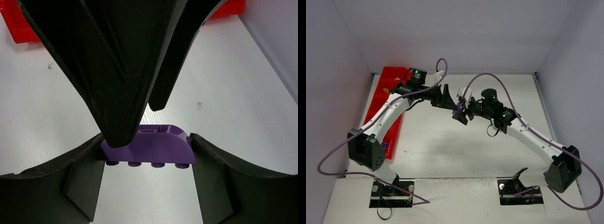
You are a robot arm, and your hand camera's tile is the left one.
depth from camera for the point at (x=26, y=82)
The camera is 15.5 in from the point at (x=26, y=82).
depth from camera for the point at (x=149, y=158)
The camera is 4.5 in from the point at (x=149, y=158).
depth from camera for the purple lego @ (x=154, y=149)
The camera is 4.5 in from the purple lego @ (x=154, y=149).
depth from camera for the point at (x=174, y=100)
The camera is 16.8 in from the point at (x=174, y=100).
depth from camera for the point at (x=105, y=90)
The camera is 3.3 in from the point at (x=105, y=90).
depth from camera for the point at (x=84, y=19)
The camera is 2.8 in from the point at (x=84, y=19).
